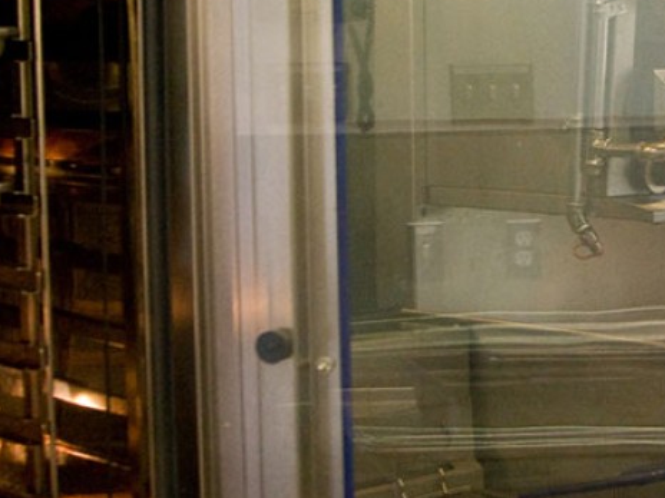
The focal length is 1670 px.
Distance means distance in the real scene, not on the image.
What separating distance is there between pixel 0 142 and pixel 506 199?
75 cm

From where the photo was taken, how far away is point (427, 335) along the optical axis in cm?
205

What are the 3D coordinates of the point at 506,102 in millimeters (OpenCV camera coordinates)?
(207, -176, 2016)

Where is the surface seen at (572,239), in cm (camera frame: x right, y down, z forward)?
(29, -1, 207)

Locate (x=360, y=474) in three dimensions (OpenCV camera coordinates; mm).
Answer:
(33, 273, 2034)

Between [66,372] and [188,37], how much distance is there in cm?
60

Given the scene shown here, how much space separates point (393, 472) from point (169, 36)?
60 centimetres

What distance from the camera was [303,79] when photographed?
1.95 meters

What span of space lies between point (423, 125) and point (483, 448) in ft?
1.35

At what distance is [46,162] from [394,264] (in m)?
0.54

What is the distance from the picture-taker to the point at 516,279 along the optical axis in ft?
6.78

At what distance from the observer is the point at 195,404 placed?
1995 mm

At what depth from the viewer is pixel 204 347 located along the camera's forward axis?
1.96 meters

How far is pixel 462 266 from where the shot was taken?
2.05 m

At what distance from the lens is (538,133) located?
6.64ft

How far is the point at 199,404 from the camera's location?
1986mm

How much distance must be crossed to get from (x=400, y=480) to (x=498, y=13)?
58 centimetres

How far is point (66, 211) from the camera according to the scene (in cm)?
229
